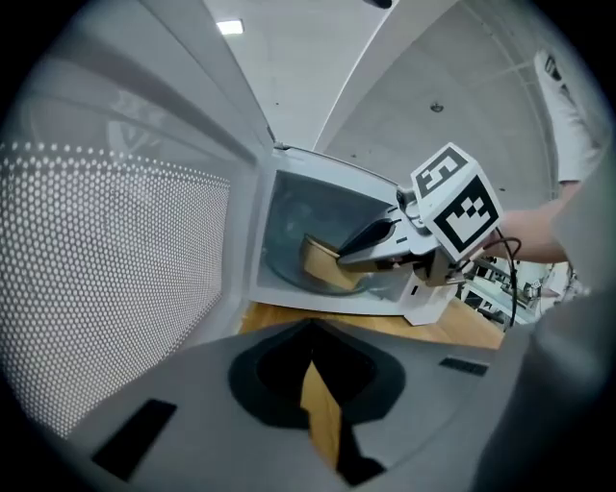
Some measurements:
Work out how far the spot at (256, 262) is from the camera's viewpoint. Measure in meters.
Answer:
0.19 m
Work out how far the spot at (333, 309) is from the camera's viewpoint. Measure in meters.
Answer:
0.24 m
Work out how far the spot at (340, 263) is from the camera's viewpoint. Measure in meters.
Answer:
0.19 m
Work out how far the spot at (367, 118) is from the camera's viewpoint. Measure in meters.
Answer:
2.59 m
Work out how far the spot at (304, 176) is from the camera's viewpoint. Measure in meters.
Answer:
0.18 m
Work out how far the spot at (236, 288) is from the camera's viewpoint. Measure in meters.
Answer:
0.16 m
